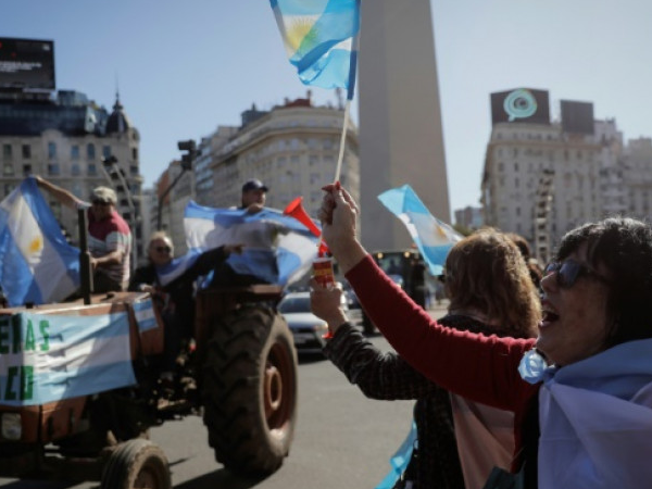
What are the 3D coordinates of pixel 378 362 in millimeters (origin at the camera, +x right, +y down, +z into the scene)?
(160, 358, 2118)

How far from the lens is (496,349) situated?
183 centimetres

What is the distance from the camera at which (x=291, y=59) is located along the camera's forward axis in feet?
8.07

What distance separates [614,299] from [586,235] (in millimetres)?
155

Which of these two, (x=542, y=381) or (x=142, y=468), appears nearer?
(x=542, y=381)

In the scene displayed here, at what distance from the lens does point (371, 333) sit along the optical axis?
16.7 m

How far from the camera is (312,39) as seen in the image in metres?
2.43

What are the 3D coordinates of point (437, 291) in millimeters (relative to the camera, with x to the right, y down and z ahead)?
(6487, 2751, 40682)

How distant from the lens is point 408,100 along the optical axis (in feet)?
111

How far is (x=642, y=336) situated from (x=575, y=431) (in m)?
0.25

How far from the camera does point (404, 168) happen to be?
116ft

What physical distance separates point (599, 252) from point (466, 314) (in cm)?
83

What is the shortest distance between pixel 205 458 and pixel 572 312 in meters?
5.07

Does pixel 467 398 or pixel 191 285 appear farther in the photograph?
pixel 191 285

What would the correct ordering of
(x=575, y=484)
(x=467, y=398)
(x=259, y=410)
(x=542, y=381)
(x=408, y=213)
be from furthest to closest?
(x=259, y=410) → (x=408, y=213) → (x=467, y=398) → (x=542, y=381) → (x=575, y=484)

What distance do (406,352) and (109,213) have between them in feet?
12.9

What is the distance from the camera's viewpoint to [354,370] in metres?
2.12

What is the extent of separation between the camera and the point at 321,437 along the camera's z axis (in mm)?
6580

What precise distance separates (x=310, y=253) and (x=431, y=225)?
2.71 meters

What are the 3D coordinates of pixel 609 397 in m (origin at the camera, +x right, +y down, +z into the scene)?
(0.50, 0.27, 1.25)

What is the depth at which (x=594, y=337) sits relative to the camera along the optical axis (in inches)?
56.5

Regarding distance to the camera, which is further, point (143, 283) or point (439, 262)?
point (143, 283)

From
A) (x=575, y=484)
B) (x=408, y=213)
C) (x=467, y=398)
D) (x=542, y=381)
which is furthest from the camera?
(x=408, y=213)
